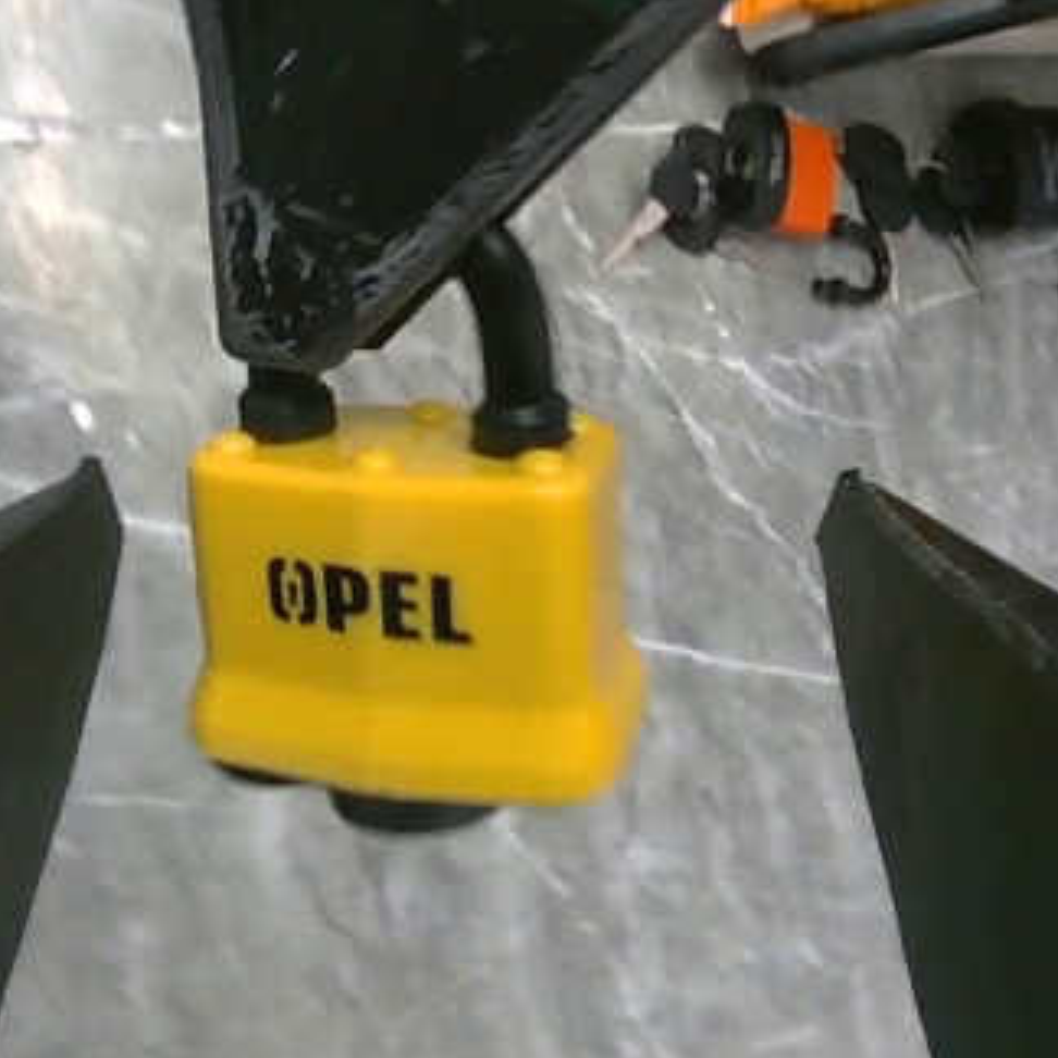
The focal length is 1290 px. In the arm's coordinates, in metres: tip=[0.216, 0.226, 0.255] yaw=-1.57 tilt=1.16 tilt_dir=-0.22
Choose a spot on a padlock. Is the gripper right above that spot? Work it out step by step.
Padlock: pixel (422, 654)
Where the gripper would land: (461, 514)
Gap right in the image ~ -0.010 m
Gap up in the image ~ -0.016 m
Image right, in the arm's axes = (cos(yaw), sin(yaw)) = (cos(-1.57), sin(-1.57)) = (0.001, -1.000)
Image up, in the arm's axes = (-sin(yaw), cos(yaw)) = (1.000, 0.001)
Move = gap right * image right + gap up * image up = -0.010 * (0.001, -1.000) + (-0.016) * (1.000, 0.001) = (-0.016, 0.010) m
Goal = tip + move = (0.216, 0.226) + (-0.016, 0.010) = (0.200, 0.236) m
Distance to move = sqrt((-0.016)**2 + 0.010**2) = 0.019 m
Lined up (within 0.02 m)? 0.019 < 0.02, so yes
